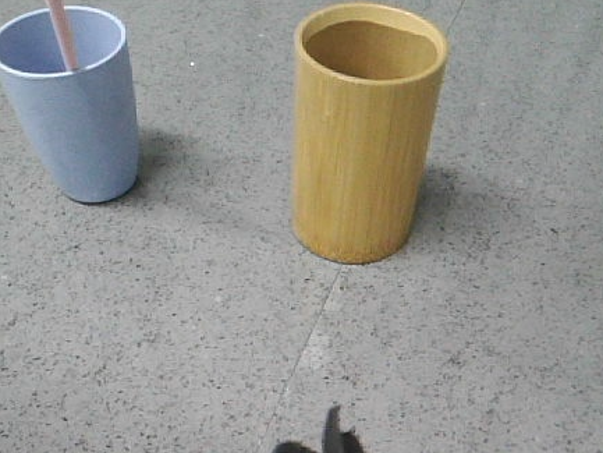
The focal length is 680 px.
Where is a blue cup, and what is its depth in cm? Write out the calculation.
Pixel: (77, 117)
Opposite edges: (17, 114), (132, 96)
Size in pixels = √((132 - 17)² + (114 - 96)²) = 116 px
Physical size ≈ 6.8 cm
Depth = focal length × physical size / size in pixels = 680 × 6.8 / 116 = 39.9 cm
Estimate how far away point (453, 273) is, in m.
0.436
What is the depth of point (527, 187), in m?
0.492
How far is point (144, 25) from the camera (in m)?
0.624
